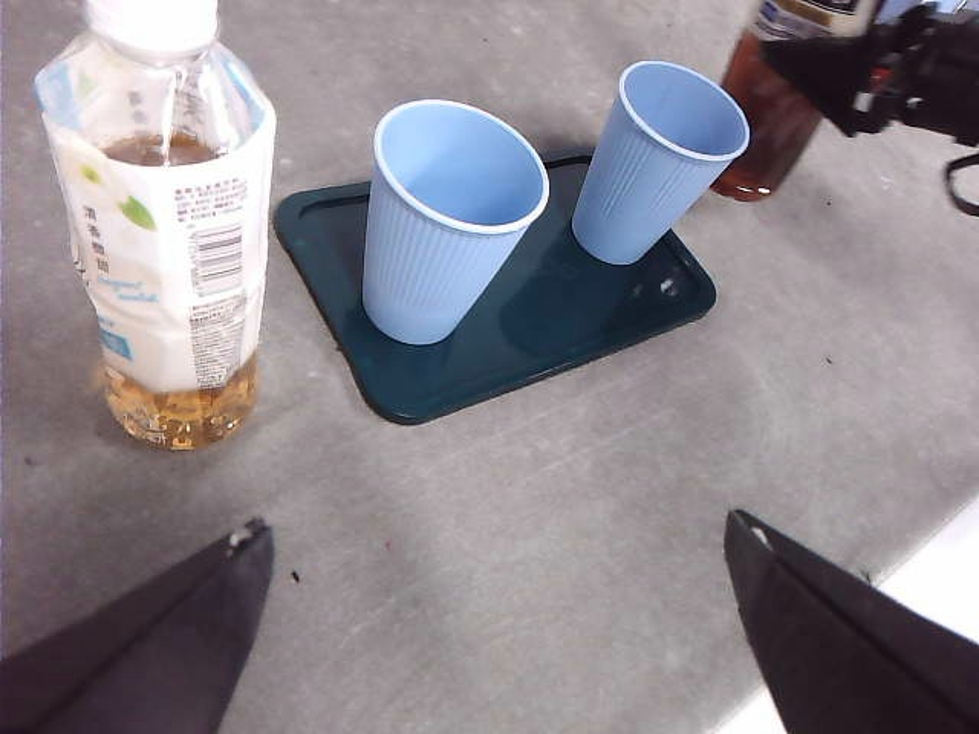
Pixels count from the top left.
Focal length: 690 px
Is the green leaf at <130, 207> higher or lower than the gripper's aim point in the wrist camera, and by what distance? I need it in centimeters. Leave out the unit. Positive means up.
4.5
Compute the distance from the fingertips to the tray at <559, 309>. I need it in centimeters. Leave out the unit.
32.2
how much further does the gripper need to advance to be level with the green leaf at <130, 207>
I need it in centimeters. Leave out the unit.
9.4
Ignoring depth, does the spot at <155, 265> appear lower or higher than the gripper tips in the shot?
higher
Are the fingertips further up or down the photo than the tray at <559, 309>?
down
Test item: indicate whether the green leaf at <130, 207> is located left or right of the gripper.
left
